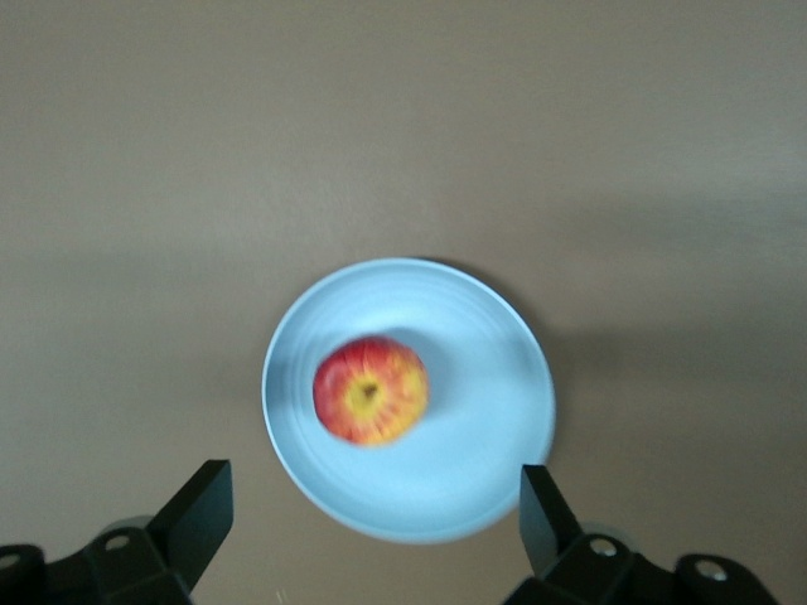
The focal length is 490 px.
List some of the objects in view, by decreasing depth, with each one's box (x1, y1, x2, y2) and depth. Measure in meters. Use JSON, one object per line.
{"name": "light blue plate", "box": [262, 258, 555, 543], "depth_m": 0.338}
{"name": "red yellow apple", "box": [313, 337, 429, 445], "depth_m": 0.289}

